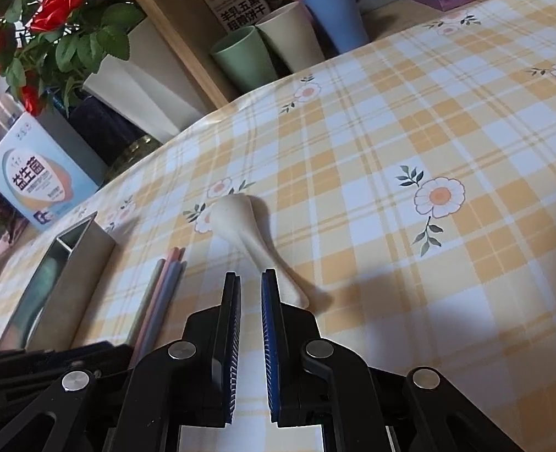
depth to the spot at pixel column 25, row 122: 50.5 cm
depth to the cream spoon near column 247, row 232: 22.5 cm
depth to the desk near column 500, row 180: 15.6 cm
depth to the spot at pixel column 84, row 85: 38.0 cm
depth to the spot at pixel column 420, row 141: 21.0 cm
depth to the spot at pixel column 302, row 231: 21.1 cm
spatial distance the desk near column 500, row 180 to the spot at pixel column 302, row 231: 12.4 cm
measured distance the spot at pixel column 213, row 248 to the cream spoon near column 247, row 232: 3.6 cm
